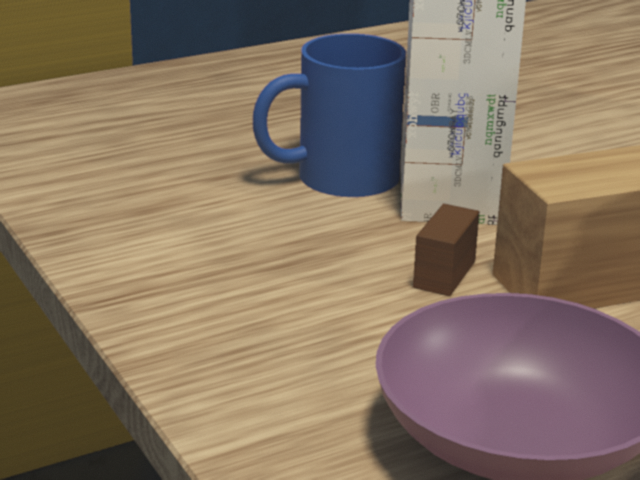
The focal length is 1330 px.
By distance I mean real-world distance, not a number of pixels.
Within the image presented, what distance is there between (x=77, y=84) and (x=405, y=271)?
38.5cm

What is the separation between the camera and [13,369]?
183.1cm

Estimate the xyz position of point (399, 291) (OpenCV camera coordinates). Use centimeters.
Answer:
(4.7, 3.0, 78.4)

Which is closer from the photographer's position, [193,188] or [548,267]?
[548,267]

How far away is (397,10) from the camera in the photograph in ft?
10.558

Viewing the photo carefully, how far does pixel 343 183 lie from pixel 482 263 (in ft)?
0.403

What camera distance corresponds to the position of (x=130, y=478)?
1.911 m

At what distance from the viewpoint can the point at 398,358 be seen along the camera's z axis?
26.35 inches

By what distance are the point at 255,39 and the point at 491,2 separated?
97.63 inches

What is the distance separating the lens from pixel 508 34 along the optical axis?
0.802 m

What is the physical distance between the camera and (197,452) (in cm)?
64.2

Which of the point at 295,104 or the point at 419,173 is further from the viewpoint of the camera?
the point at 295,104

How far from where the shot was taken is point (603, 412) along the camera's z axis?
2.184 ft

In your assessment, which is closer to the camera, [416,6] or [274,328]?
[274,328]

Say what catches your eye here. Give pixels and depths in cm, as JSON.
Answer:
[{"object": "mug", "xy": [343, 114], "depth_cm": 86.7}, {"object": "bowl", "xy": [516, 385], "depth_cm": 69.2}]

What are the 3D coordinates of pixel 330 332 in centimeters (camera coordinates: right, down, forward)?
(0.6, 5.1, 74.2)

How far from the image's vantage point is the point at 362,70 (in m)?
0.853

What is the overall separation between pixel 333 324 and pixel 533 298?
11.6 centimetres
